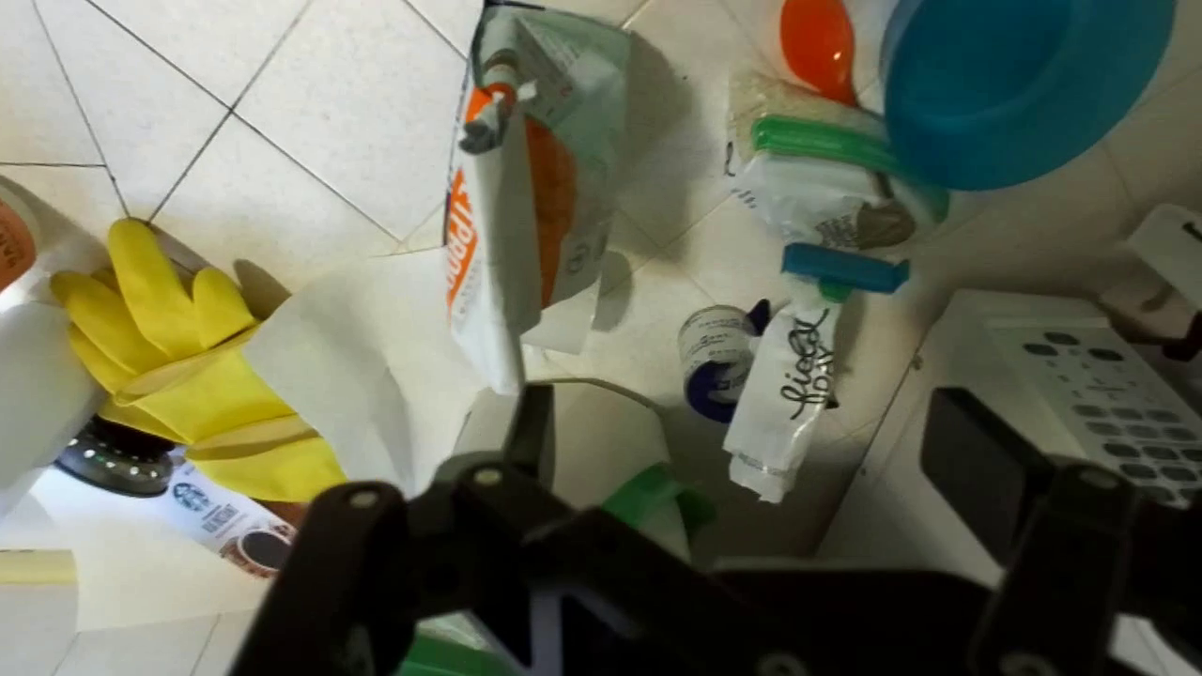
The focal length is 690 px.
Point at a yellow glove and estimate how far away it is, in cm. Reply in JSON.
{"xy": [156, 336], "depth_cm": 39.5}
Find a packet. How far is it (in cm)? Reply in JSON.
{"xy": [552, 92], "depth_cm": 27.7}
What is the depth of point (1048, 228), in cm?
40.5
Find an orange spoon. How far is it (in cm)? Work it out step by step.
Pixel: (824, 57)
Edge pixels: (784, 54), (854, 52)
Size in pixels = sqrt((854 - 784)**2 + (54 - 52)**2) = 70 px
Actual size ~ 3.3 cm
Distance = focal length * actual size / size in pixels = 690 * 3.3 / 70 = 32.5 cm
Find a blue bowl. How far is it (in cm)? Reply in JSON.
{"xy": [1016, 73], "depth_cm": 34.9}
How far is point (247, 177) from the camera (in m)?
0.38
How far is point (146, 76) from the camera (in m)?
0.35
